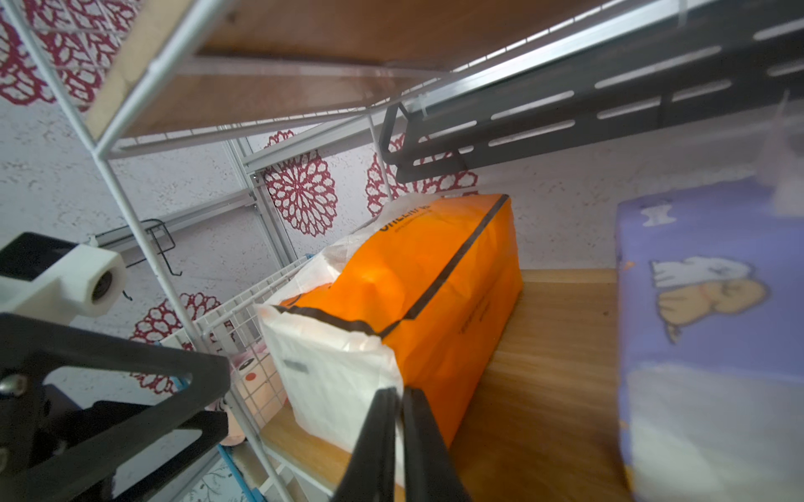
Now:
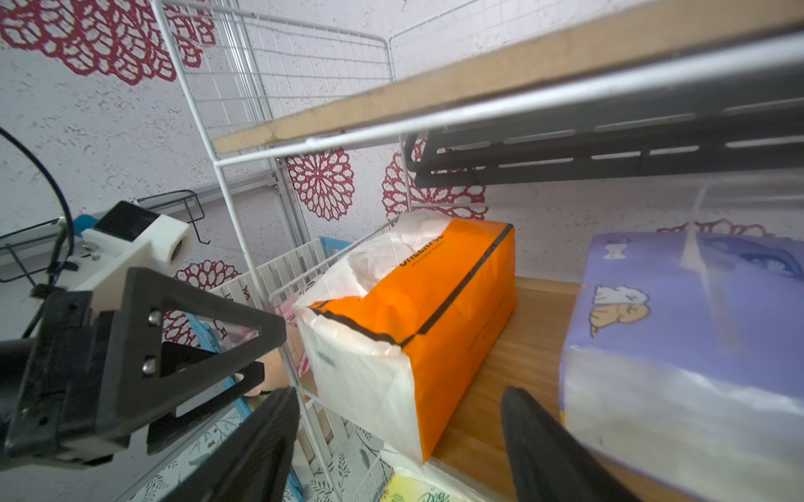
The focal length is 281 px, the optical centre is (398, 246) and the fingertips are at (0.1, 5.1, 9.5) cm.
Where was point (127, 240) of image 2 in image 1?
[26, 280]
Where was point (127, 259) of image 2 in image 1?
[21, 303]
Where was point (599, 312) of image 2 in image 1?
[672, 300]
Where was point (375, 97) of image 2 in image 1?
out of view
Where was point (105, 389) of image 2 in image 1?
out of view
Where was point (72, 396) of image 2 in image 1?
out of view
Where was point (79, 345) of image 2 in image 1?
out of view
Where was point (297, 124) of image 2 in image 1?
[138, 49]
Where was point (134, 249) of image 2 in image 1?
[34, 290]
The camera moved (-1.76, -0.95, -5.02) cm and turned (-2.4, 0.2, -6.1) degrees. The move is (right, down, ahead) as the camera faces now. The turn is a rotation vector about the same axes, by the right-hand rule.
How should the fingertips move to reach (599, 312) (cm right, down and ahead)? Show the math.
Match in image 1: (672, 300)
Lens distortion: small
Corrected for the turn = (672, 300) rotated by (2.4, -0.2, 6.1) degrees = (661, 316)
Disparity in x = 661 − 599 = 62 px
Pixels from centre = 661 − 398 = 263 px
Depth = (focal length × move right − pixels from centre × move ahead) / disparity = (281 × (-1.76) − 263 × (-5.02)) / 62 = (-494.56 − (-1320.26)) / 62 = 825.7 / 62 = 13.3 cm
Right of the camera ≈ 9.5 cm
Down from the camera ≈ 2.9 cm
From the fingertips = (right, down, depth) − fingertips = (9.5, 2.9, 13.3) − (0.1, 5.1, 9.5) = (9.4, -2.2, 3.8) cm
Would closing now pinch that exact spot? no
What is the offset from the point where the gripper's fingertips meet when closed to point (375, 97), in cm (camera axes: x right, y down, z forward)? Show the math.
Match in image 1: out of view, so can't triangulate
Estimated depth ≈ 8.9 cm
Right of the camera ≈ -0.7 cm
Down from the camera ≈ -4.4 cm
From the fingertips = (right, down, depth) − fingertips = (-0.7, -4.4, 8.9) − (0.1, 5.1, 9.5) = (-0.8, -9.5, -0.6) cm
Would closing now pinch that exact spot? no
